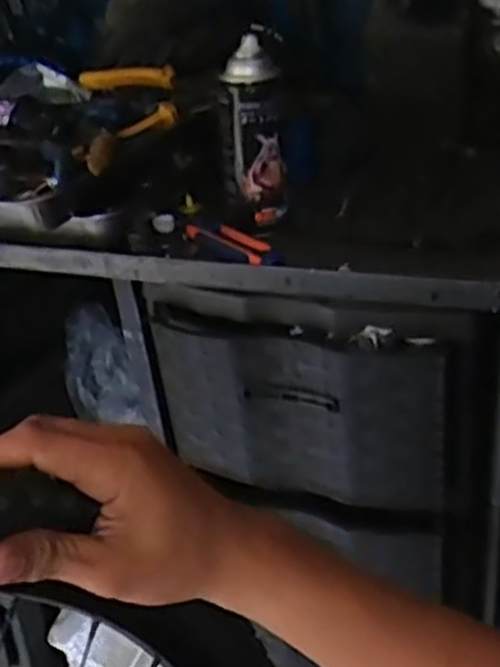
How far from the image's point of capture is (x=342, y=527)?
2.652 ft

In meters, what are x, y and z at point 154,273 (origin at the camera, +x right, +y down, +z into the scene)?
(-0.089, -0.056, 0.764)

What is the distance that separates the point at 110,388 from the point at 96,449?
2.771 feet

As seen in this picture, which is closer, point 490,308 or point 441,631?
point 441,631

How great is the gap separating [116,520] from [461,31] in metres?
0.718

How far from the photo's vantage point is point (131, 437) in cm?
39.3

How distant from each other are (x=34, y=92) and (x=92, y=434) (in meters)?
0.715

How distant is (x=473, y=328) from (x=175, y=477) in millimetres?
382

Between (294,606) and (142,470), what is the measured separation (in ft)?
0.345

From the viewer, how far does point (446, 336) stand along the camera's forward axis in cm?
70.8

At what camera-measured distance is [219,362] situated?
0.785 m

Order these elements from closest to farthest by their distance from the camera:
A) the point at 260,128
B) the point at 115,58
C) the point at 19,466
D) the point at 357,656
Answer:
the point at 19,466 < the point at 357,656 < the point at 260,128 < the point at 115,58

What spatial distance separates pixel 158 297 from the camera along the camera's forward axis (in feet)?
2.671

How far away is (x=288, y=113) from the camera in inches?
32.30

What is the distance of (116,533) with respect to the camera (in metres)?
0.379

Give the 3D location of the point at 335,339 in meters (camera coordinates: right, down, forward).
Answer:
(0.079, 0.006, 0.742)

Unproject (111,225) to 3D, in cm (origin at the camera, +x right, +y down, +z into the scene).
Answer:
(-13.6, -10.6, 79.9)

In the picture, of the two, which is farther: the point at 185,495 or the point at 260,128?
the point at 260,128

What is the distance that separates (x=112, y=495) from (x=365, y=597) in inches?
5.59

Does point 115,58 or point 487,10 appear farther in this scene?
point 115,58

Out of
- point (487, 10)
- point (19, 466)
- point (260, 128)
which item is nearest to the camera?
point (19, 466)

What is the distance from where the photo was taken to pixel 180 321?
792mm

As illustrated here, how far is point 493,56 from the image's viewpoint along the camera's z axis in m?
0.871
